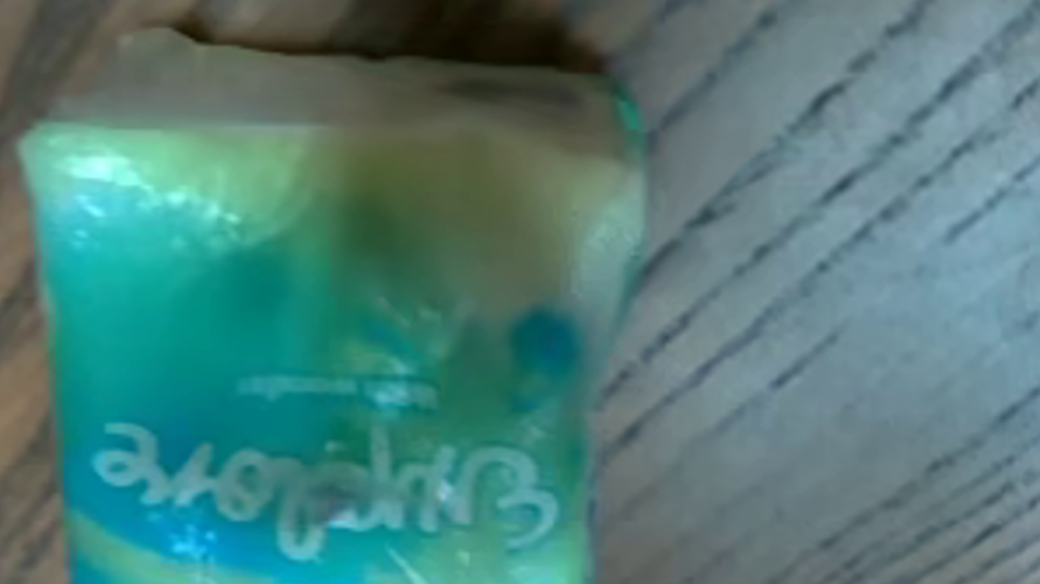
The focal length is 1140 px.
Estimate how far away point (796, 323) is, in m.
0.130
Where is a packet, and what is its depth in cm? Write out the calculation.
Pixel: (337, 232)
Endpoints: (55, 379), (587, 407)
Span in the image = √((587 - 55)² + (407 - 379)²) = 533 px
Real span ≈ 4.7 cm
Distance from the camera = focal length × real span / span in the image = 1140 × 4.7 / 533 = 10.1 cm
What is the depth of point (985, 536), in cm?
14.5
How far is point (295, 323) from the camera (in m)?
0.097
